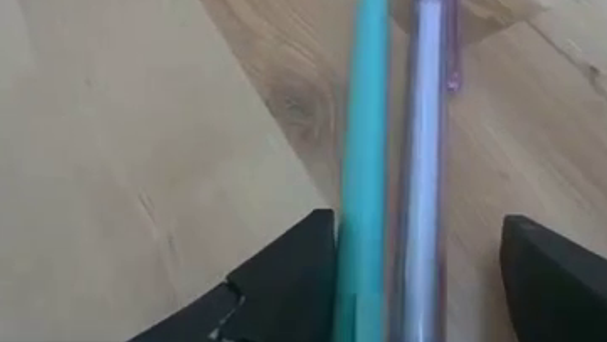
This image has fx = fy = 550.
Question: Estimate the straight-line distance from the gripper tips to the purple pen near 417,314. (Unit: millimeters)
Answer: 21

